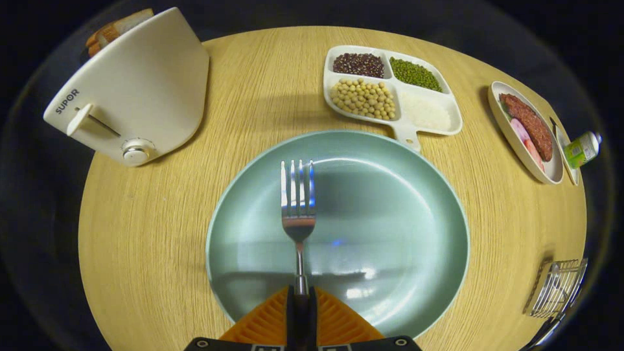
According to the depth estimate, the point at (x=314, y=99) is 22.7 cm from the camera.
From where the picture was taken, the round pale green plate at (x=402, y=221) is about 16.4 cm away.
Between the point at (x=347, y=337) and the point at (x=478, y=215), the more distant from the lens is the point at (x=478, y=215).
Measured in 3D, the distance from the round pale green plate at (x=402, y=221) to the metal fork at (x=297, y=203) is 9.0 cm.
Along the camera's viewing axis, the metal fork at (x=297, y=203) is 14.9 cm out.
